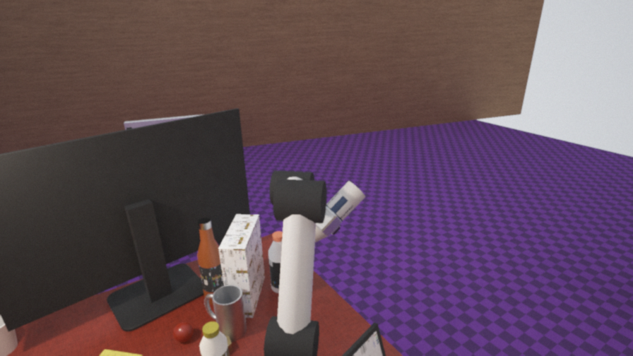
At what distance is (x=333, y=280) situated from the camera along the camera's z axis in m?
2.063

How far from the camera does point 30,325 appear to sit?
2.959ft

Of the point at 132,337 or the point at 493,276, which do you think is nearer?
the point at 132,337

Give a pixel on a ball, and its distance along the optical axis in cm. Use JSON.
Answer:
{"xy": [183, 332], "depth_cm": 82.7}

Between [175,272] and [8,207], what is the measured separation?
45.1cm

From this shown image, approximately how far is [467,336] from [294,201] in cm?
149.2

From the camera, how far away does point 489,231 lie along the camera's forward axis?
8.178 ft

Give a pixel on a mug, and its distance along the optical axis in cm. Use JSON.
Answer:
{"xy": [229, 312], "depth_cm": 81.0}

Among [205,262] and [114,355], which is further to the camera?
[205,262]

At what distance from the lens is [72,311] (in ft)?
3.086

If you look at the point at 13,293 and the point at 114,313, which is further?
the point at 114,313

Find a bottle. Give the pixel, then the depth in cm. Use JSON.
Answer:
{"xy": [213, 341], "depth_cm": 70.6}

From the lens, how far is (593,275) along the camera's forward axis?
2063 millimetres

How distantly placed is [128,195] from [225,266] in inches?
11.00

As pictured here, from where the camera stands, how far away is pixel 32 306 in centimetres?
79.0

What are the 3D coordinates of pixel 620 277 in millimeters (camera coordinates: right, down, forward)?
(1674, 546, 2043)

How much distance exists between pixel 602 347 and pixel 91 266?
2001mm

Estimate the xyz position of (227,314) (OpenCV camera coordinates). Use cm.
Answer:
(-19.4, 29.8, 81.1)

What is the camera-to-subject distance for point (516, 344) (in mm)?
1647

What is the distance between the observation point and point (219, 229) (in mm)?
1056
